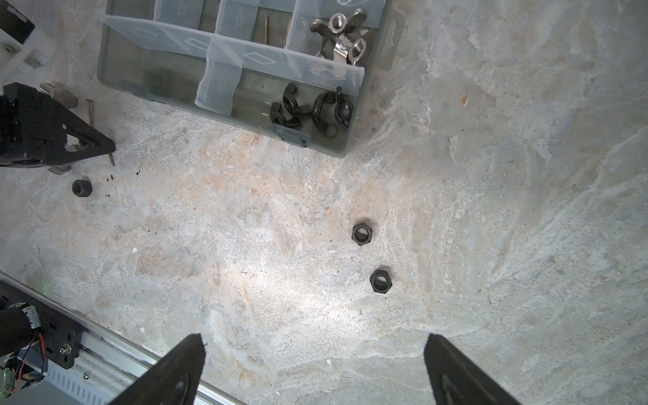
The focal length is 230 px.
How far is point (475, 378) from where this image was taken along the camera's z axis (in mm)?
67

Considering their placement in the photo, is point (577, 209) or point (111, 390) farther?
point (111, 390)

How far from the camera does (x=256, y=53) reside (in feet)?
0.723

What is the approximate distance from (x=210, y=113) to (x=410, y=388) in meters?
0.355

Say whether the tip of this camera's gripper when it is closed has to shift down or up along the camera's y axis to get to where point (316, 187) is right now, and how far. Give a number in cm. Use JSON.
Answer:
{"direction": "up", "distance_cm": 8.3}

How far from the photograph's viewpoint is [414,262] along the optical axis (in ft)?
0.805

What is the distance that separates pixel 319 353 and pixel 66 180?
0.442 m

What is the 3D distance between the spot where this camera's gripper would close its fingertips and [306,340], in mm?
205

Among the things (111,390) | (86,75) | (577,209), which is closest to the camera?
(577,209)

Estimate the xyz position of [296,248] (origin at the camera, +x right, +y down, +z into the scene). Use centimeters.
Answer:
(-2.0, 3.4, 27.4)

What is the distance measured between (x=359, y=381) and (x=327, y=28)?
1.189 feet

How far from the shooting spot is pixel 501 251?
22.6 centimetres

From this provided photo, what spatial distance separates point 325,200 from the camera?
262mm

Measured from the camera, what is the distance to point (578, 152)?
0.207 m

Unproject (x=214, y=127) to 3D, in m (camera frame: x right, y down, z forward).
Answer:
(-0.123, -0.107, 0.286)

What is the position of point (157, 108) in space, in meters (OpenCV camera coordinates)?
(-0.206, -0.137, 0.302)

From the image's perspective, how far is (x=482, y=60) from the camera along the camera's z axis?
0.218 metres

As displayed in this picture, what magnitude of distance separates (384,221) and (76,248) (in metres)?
0.460

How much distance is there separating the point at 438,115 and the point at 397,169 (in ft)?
0.209

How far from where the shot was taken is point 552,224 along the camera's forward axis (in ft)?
0.705

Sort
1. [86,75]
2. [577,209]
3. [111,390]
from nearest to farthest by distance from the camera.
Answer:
[577,209] → [86,75] → [111,390]

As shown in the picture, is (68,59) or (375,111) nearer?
(375,111)

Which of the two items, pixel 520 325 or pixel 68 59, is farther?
pixel 68 59

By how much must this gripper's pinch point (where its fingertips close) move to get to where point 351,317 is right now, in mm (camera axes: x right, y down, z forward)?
(46, 58, 170)

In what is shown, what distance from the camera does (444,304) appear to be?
24.1 centimetres

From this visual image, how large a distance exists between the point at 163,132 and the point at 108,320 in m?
0.282

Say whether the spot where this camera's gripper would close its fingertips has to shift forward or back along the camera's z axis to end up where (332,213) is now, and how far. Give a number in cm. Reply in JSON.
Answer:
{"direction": "forward", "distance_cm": 16.7}
